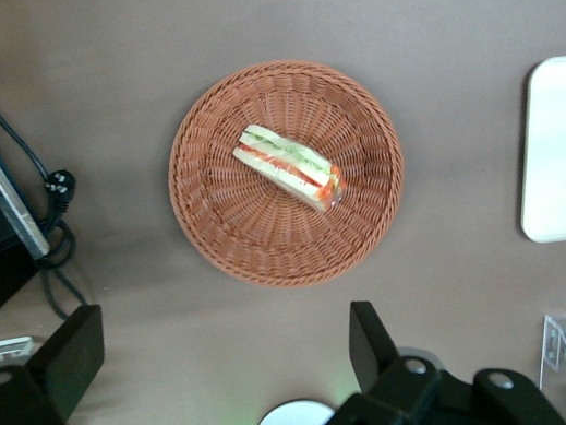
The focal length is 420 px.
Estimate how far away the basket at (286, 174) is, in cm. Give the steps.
True size ~ 29.3 cm
Edges: (170, 164), (401, 182)
Apparent size = sqrt((401 - 170)**2 + (182 - 164)**2) = 232 px
Depth = focal length * true size / apparent size = 420 * 29.3 / 232 = 53.0 cm
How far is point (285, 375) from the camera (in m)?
0.665
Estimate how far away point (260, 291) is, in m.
0.627
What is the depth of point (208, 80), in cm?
54.9
